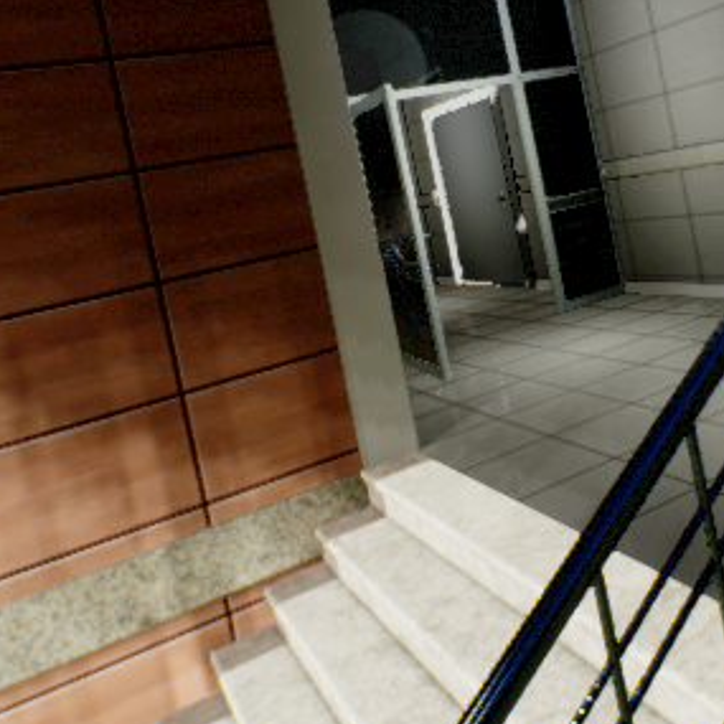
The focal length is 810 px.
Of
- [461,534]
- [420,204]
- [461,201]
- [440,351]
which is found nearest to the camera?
[461,534]

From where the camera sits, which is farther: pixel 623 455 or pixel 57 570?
pixel 57 570

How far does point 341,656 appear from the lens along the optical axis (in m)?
3.32

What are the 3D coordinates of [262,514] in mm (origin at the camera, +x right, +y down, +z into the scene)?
(-414, 638, 4003)

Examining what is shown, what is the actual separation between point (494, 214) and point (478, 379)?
3.95m

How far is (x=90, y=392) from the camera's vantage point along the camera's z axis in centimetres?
371

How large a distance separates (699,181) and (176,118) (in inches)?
156

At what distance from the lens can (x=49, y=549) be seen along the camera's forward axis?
3749 mm

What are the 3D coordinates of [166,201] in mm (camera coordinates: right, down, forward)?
(-853, -737, 3705)

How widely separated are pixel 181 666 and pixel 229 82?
8.44 ft

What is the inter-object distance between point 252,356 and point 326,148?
1037 millimetres

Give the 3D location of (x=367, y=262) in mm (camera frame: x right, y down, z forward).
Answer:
(37, -508, 4025)

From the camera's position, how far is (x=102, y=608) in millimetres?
3821

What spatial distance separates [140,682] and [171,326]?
1480 millimetres

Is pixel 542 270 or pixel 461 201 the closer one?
pixel 542 270

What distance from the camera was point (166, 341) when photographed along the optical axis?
3.79 metres

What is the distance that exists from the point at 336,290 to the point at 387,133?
176cm

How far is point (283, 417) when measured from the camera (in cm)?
401

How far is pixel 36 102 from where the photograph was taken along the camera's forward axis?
3481 millimetres

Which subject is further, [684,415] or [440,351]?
[440,351]

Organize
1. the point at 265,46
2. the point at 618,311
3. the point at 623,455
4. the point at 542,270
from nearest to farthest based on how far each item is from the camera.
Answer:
the point at 623,455
the point at 265,46
the point at 618,311
the point at 542,270

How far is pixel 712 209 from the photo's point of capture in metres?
5.71

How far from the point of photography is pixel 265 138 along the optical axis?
381cm
